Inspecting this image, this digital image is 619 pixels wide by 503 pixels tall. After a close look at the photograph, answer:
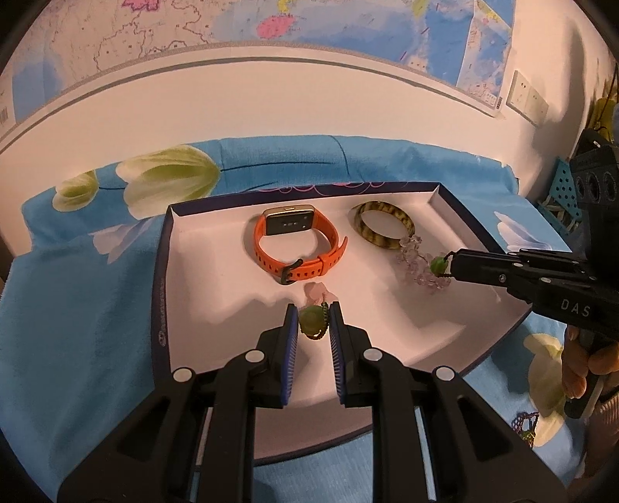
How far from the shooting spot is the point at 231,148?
23.1cm

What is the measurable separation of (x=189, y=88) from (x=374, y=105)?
22.0cm

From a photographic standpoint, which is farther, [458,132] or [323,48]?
[458,132]

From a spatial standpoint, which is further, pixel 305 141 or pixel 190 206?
pixel 305 141

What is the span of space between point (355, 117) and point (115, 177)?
0.978 ft

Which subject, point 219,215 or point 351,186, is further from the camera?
point 351,186

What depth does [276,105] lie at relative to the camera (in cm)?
22.5

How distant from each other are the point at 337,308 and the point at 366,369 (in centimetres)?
4.3

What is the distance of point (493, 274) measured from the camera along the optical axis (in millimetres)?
126

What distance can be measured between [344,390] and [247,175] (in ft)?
0.776

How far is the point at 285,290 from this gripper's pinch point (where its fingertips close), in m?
0.038

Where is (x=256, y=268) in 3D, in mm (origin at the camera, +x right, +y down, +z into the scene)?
(-41, 14, 173)

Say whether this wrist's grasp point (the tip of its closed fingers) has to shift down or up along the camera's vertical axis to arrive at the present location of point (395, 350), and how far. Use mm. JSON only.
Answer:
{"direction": "down", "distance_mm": 33}

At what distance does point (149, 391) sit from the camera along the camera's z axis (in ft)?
0.322

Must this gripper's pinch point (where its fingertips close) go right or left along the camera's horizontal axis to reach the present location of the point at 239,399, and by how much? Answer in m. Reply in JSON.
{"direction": "left", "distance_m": 0.021}

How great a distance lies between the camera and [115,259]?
0.156m

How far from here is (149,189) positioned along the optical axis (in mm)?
213

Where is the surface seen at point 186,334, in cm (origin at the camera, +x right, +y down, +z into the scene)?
(-8.0, 5.5, 13.0)

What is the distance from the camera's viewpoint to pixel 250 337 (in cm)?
13.7

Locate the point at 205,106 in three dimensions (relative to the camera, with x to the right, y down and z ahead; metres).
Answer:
(-0.111, -0.150, 0.200)

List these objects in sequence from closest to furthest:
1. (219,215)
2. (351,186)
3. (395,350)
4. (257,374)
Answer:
(257,374), (395,350), (219,215), (351,186)

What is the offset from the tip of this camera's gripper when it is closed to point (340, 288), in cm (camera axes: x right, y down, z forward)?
(2.1, -0.6, 4.1)

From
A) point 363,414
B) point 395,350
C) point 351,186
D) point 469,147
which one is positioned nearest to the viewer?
point 363,414

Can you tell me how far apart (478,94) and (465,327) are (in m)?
0.382

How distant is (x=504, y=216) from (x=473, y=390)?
379 mm

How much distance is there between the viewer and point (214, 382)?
70 mm

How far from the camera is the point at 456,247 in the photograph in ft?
0.734
